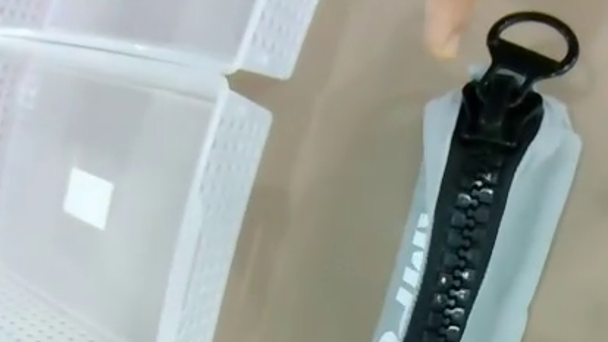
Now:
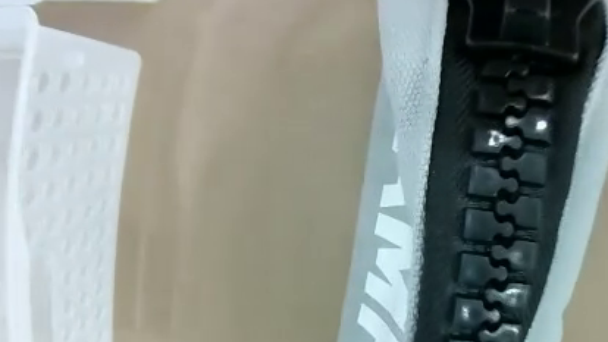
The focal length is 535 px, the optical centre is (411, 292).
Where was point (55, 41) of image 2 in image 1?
[232, 99]
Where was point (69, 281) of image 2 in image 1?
[209, 250]
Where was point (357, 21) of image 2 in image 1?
[415, 112]
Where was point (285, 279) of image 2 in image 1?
[351, 272]
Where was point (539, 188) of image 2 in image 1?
[489, 206]
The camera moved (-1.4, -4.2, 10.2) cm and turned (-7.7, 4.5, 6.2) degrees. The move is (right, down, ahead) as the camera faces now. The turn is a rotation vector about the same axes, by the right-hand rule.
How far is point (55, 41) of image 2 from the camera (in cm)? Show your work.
Match in image 1: (232, 99)
Lens distortion: too large to triangulate
Depth ≈ 12.0 cm
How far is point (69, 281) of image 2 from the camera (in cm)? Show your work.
Match in image 1: (209, 250)
Lens distortion: too large to triangulate
Depth ≈ 16.8 cm
